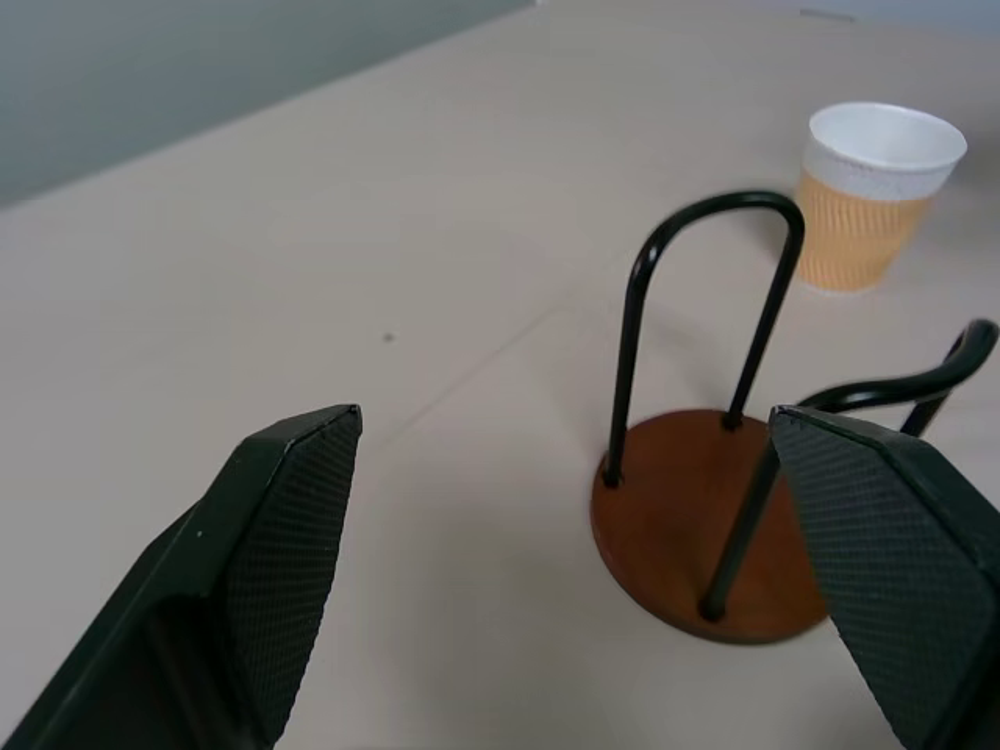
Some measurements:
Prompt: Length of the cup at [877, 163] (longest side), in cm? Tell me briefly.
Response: The overall length of the cup at [877, 163] works out to 10.1 centimeters.

